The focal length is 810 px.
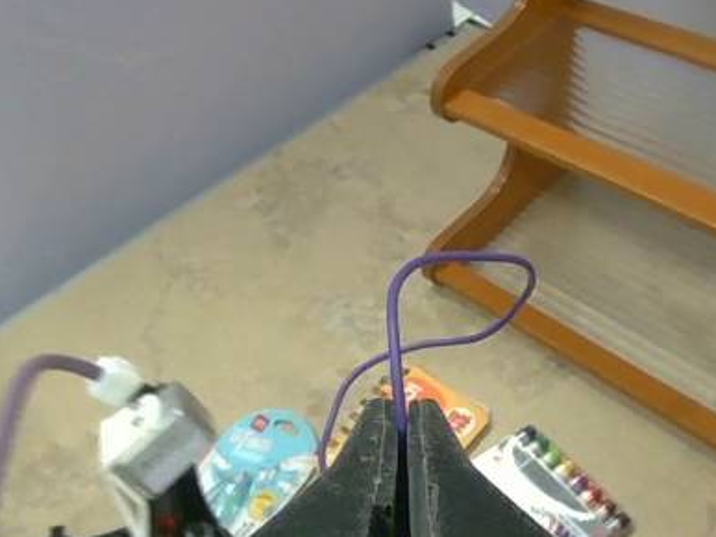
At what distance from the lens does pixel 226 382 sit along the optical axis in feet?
2.075

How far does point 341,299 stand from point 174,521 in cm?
32.3

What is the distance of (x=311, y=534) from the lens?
0.082 metres

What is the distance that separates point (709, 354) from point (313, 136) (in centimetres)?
43.8

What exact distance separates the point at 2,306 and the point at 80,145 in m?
0.172

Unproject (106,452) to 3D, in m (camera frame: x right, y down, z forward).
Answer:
(-0.110, 0.081, 0.355)

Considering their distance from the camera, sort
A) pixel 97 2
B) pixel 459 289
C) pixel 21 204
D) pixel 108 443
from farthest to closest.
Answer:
1. pixel 21 204
2. pixel 97 2
3. pixel 459 289
4. pixel 108 443

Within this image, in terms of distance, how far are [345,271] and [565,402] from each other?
0.223 metres

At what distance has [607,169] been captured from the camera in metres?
0.470

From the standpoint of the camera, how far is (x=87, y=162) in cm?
76.0

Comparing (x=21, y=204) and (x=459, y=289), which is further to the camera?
(x=21, y=204)

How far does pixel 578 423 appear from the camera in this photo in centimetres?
53.7

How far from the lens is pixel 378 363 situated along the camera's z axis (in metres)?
0.608

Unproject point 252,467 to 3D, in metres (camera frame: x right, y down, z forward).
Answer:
(-0.075, 0.143, 0.572)

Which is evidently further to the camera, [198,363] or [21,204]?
[21,204]

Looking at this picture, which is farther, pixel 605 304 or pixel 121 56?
pixel 121 56

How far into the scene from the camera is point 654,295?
0.592m

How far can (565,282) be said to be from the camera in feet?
2.038

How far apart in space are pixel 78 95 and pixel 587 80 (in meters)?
0.434

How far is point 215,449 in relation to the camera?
0.589m

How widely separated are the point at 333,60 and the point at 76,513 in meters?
0.518

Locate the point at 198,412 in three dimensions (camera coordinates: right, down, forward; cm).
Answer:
(-7.2, 6.6, 36.9)

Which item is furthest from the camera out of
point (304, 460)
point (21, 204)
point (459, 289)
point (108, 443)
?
point (21, 204)
